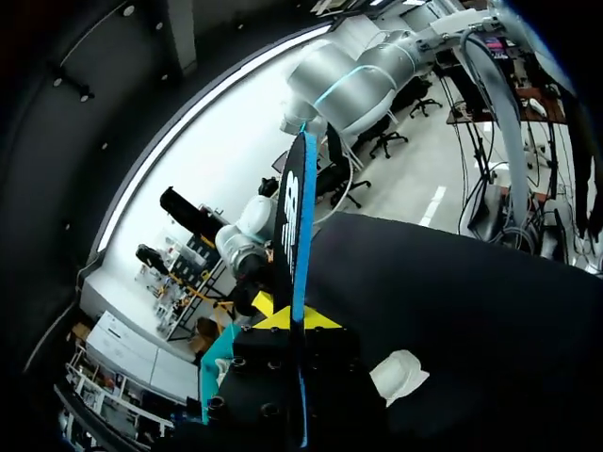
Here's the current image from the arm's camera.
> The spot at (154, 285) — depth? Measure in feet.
8.9 feet
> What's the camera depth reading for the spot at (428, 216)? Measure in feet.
4.8 feet
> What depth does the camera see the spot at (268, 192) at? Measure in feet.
8.8 feet
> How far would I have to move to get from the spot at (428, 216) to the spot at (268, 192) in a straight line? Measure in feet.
6.6 feet
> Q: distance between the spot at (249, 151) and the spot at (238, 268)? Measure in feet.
9.5 feet
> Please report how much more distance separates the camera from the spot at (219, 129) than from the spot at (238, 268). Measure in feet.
7.5 feet
